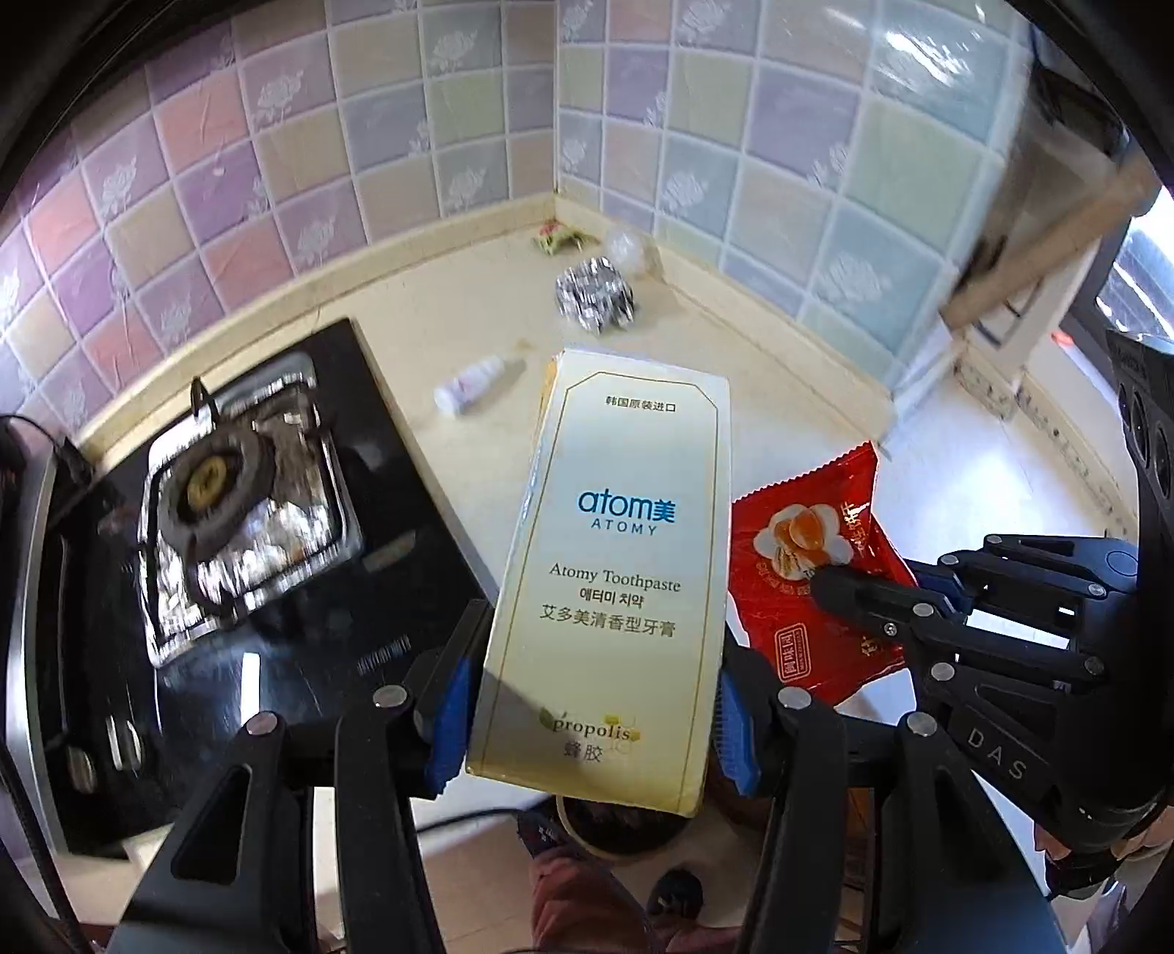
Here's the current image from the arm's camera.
[INFO] deeper object, the tiled backsplash at column 821, row 150 vs the red wrapper: The tiled backsplash.
[INFO] depth at the yellow carton: 9.1 cm.
[INFO] the yellow carton width: 4.9 cm.
